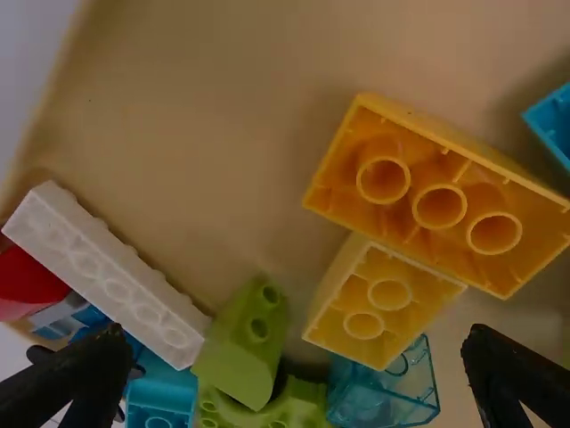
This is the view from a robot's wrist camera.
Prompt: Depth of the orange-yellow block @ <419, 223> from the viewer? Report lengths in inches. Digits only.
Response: 3.6

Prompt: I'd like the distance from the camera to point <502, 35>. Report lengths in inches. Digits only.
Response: 3.4

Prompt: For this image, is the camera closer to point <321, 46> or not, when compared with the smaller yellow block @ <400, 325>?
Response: Yes.

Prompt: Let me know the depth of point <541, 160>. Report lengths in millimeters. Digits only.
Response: 99

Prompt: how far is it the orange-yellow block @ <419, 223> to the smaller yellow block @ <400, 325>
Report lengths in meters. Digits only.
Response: 0.042

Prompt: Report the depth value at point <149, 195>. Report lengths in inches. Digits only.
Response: 5.2

